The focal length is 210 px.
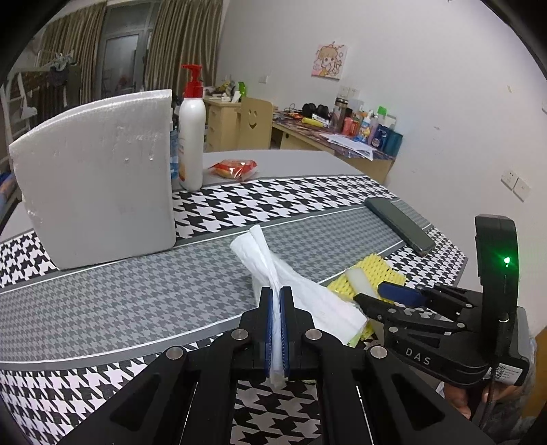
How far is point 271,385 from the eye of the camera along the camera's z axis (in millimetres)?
132

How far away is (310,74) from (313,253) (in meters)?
1.682

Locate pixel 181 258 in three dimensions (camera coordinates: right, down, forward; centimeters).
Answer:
(-10.0, 2.2, 20.9)

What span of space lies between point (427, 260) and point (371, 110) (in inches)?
45.20

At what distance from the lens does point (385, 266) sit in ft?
0.780

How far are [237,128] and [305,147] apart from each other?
0.706 m

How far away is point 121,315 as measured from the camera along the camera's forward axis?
0.470ft

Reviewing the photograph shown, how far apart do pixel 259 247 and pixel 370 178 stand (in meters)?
0.503

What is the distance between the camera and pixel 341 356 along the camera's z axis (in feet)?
0.213

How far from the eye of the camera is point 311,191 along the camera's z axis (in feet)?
1.262

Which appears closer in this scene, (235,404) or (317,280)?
(235,404)

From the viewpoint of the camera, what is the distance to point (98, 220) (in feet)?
0.478

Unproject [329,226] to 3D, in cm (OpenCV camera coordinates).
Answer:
(8.1, -1.7, 30.7)

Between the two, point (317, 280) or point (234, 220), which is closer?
point (317, 280)

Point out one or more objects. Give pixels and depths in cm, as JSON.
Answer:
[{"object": "foam block", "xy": [99, 178], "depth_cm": 12.4}, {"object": "pump bottle", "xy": [192, 137], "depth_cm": 25.6}, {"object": "red packet", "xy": [233, 168], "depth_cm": 35.4}]

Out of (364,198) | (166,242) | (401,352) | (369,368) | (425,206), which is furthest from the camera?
(425,206)

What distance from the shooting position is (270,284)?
0.415 feet

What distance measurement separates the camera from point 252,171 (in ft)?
1.212
